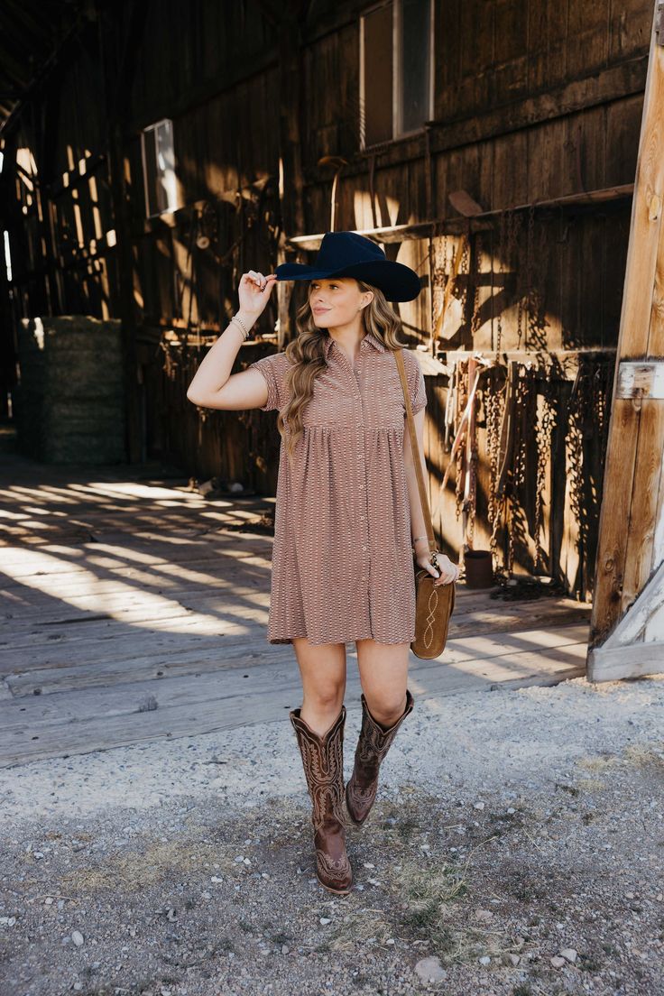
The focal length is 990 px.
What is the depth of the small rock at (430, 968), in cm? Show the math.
Endpoints: (414, 971), (445, 971)
Actual size ~ 7.8 cm
Apparent size = 445 - 414 = 31 px
Depth = focal length * actual size / apparent size = 990 * 7.8 / 31 = 249.1 cm
